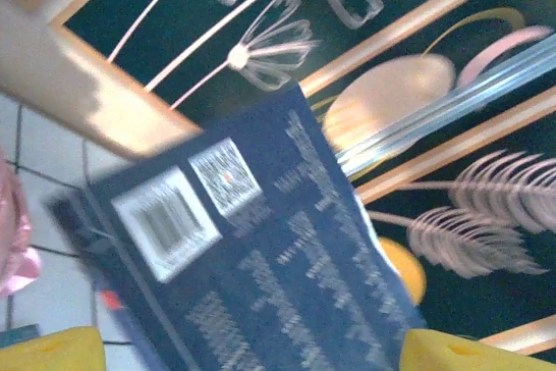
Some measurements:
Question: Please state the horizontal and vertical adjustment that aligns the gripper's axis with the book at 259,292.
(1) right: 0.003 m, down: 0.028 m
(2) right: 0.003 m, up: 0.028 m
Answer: 1

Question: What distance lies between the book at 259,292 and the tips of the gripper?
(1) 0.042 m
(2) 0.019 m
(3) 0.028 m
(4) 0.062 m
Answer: 4

